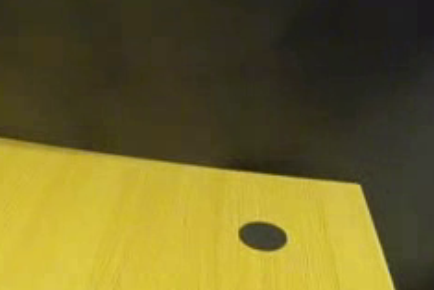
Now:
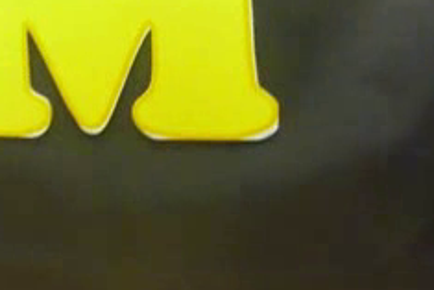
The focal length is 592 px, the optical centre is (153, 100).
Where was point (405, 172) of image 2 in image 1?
out of view
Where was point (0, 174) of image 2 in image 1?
out of view
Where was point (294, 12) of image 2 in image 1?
out of view
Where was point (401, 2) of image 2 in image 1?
out of view
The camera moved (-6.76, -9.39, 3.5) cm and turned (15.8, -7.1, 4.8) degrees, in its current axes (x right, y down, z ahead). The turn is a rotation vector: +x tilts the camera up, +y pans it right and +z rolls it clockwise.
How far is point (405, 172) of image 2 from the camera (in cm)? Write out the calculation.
Match in image 1: out of view, so can't triangulate
Estimated depth ≈ 56.7 cm
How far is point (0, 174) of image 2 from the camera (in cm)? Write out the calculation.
Match in image 1: out of view, so can't triangulate
Estimated depth ≈ 65.8 cm
